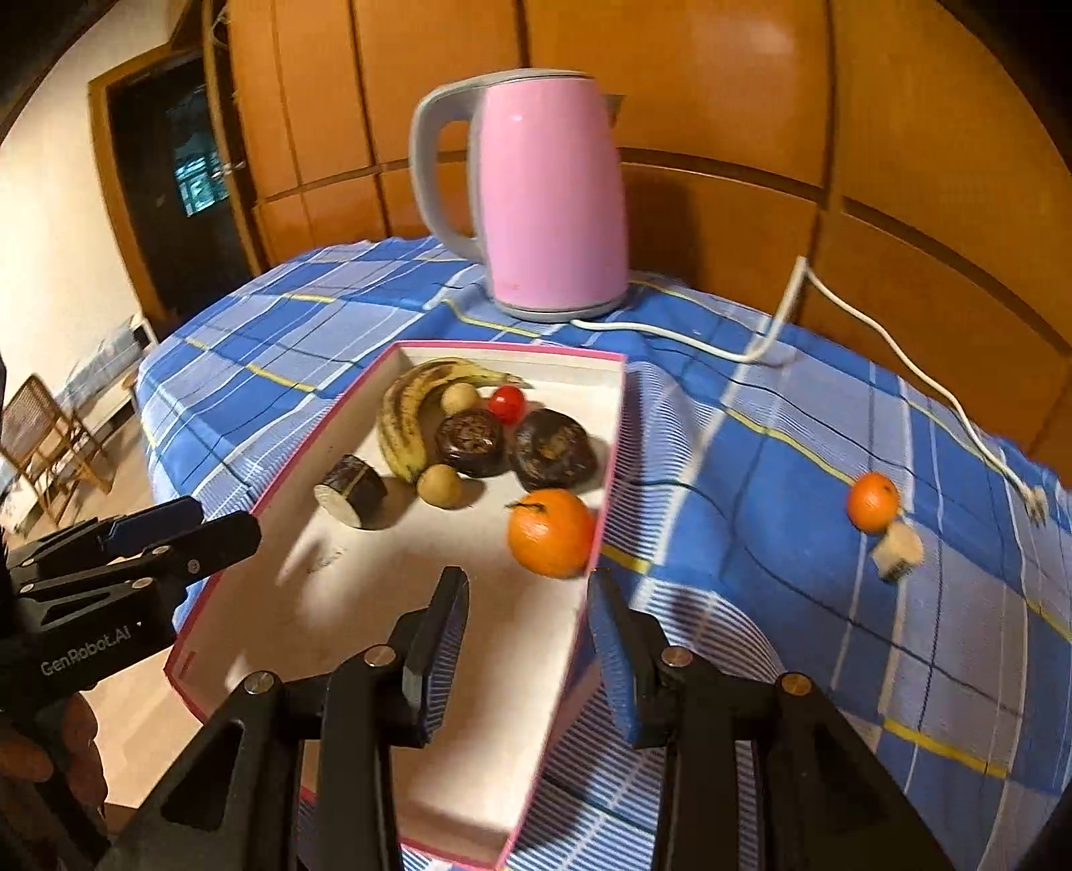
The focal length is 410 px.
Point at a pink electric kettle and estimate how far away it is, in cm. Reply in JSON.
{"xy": [545, 173], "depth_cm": 26.9}
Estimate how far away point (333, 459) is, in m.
0.256
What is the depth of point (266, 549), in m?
0.202
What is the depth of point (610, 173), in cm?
27.8
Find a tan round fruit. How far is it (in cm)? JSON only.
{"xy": [441, 485], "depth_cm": 21.4}
